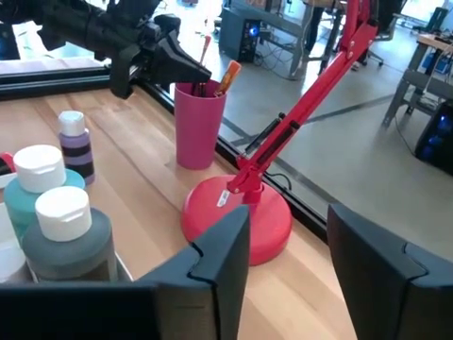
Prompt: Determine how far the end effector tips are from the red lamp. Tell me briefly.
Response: The red lamp is located 0.280 m from the end effector's fingertips.

